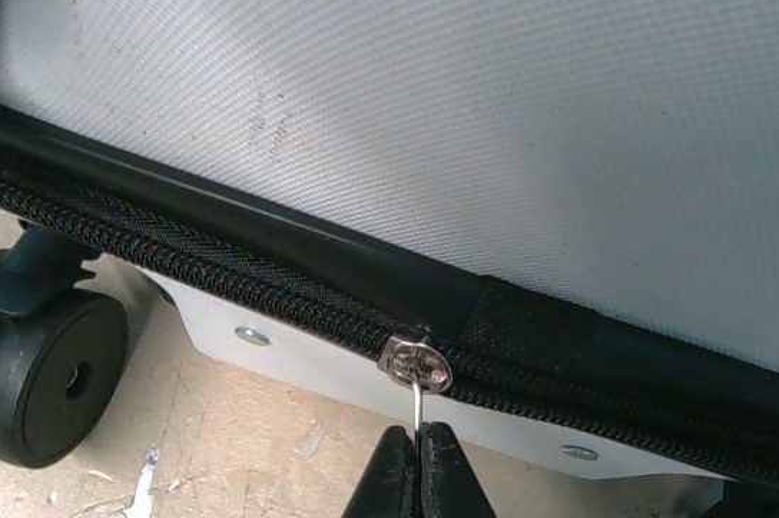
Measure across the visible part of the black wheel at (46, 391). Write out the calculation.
Physical span ~ 5.3 cm
Edge pixels: (20, 463), (83, 291)
Apparent span = sqrt((83 - 20)**2 + (463 - 291)**2) = 183 px
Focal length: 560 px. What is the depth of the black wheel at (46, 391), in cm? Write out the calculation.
Depth = focal length * physical span / apparent span = 560 * 5.3 / 183 = 16.2 cm
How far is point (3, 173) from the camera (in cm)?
9.7
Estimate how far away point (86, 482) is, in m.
0.193
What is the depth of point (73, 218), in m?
0.098
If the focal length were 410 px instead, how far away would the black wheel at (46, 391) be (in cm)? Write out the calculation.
Depth = focal length * physical span / apparent span = 410 * 5.3 / 183 = 11.9 cm
